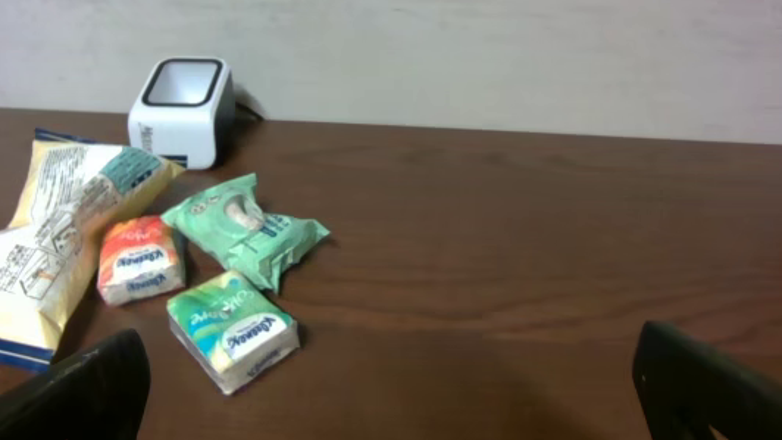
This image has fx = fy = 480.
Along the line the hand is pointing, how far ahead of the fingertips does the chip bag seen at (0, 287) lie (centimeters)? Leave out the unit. 16
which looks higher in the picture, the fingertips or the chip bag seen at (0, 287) the chip bag seen at (0, 287)
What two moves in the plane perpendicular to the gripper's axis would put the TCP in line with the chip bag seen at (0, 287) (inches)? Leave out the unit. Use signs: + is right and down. -9, 4
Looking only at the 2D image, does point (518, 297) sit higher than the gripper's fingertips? yes
